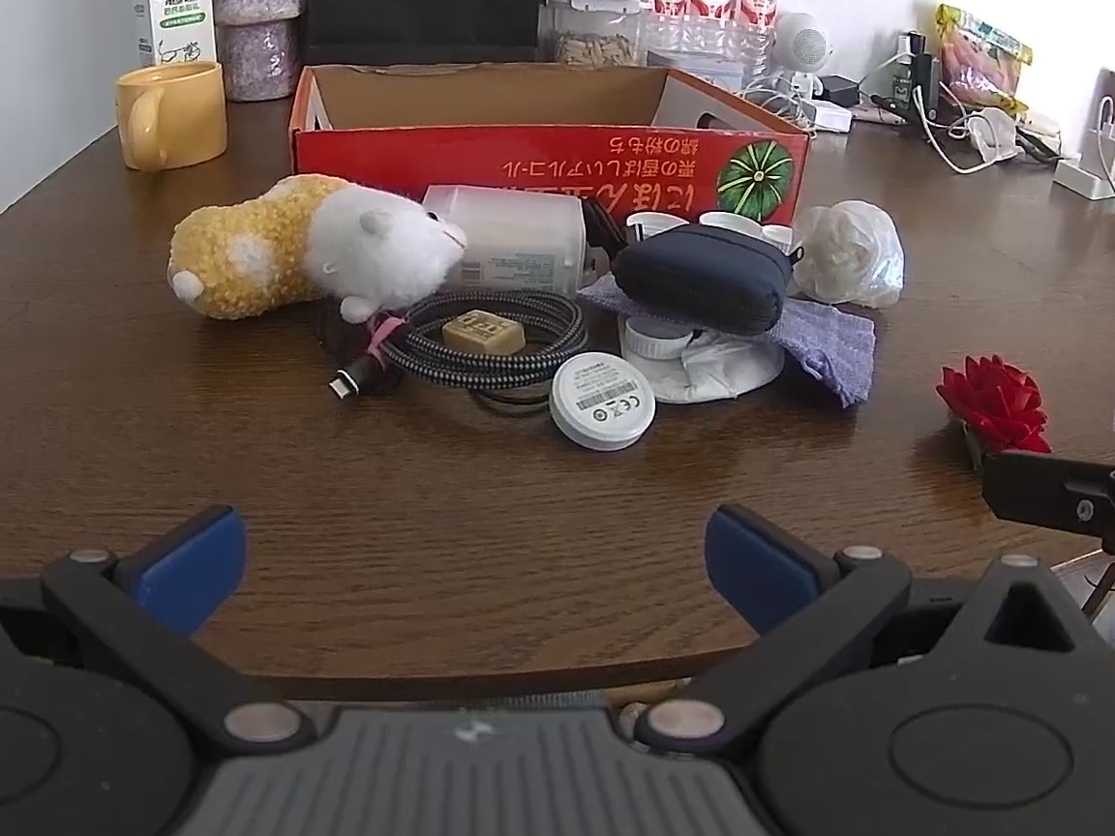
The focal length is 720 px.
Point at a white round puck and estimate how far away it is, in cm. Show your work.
Location: (600, 402)
Opposite edges: (553, 378), (649, 426)
Size in pixels = sqrt((649 - 553)^2 + (426 - 378)^2) = 107 px
Physical size ≈ 4.1 cm
Distance = focal length * physical size / size in pixels = 720 * 4.1 / 107 = 27.6 cm
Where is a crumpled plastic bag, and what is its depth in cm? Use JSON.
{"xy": [850, 254], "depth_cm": 34.3}
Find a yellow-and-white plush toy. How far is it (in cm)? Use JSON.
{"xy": [308, 259], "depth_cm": 31.5}
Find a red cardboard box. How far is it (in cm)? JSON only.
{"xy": [550, 160], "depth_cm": 40.4}
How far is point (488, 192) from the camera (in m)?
0.376
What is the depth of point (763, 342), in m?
0.299
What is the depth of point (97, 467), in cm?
24.4
